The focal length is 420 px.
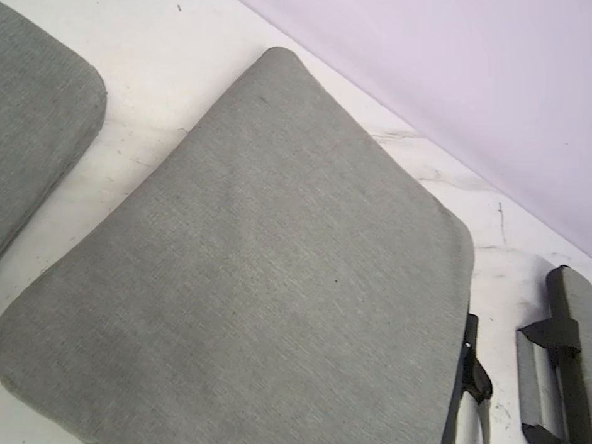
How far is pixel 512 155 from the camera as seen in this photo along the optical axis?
679 millimetres

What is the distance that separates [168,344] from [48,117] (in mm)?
161

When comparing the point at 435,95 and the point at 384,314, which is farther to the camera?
the point at 435,95

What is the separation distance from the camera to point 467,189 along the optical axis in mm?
643

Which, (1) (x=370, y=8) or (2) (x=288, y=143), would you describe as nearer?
(2) (x=288, y=143)

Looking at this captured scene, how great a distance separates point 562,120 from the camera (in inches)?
25.04

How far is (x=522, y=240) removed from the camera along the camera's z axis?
0.666m

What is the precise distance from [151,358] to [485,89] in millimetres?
545

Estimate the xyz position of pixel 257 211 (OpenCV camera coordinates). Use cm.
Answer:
(-3.2, -0.7, 32.9)

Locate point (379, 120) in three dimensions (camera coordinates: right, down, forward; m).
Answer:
(0.102, -0.122, 0.592)

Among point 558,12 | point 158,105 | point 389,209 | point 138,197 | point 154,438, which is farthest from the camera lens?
point 558,12

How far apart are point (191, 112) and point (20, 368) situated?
10.31 inches

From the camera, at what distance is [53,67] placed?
0.911 ft

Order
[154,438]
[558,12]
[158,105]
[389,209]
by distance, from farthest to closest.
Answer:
[558,12], [389,209], [158,105], [154,438]

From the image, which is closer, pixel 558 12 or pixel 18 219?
pixel 18 219

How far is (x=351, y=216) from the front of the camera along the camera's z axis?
40.6 cm

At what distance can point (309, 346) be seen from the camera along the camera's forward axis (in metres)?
0.305

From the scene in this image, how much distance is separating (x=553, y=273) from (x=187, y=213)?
1.680ft

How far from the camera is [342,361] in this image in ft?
1.049

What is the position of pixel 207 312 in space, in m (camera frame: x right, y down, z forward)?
(-0.058, 0.055, 0.265)

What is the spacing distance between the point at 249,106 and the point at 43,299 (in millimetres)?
237

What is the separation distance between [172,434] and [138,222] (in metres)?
0.124

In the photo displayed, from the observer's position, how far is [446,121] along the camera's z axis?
642 millimetres
